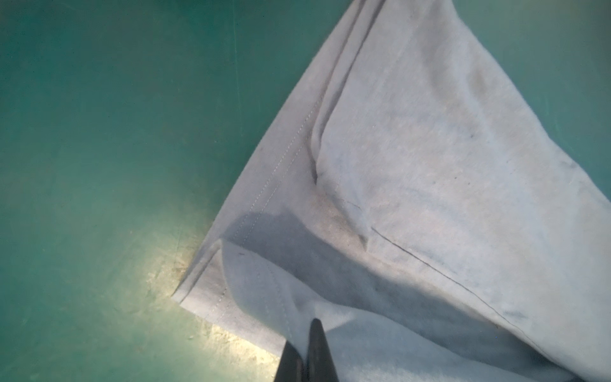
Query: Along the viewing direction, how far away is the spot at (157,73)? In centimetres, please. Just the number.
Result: 11.3
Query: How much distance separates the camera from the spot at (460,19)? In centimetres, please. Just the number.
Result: 13.6
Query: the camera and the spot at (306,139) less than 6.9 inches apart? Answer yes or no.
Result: yes
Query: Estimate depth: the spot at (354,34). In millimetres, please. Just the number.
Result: 126
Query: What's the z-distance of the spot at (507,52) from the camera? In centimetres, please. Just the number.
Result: 14.5
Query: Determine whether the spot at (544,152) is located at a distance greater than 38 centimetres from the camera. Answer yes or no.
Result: no
